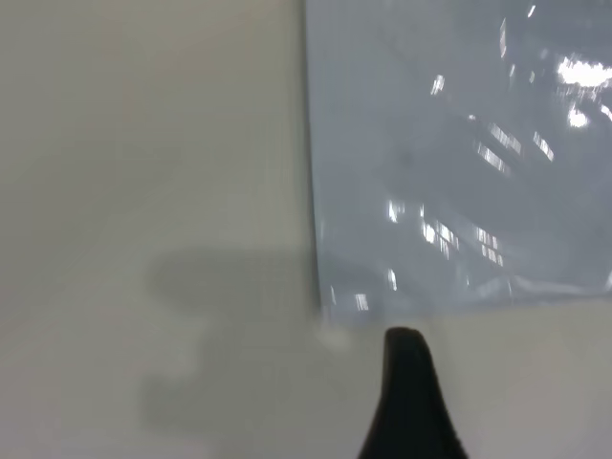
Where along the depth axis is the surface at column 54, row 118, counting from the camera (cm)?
31.1 cm
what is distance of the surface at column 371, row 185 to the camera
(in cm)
32.4 cm
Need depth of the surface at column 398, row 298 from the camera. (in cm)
32.1 cm
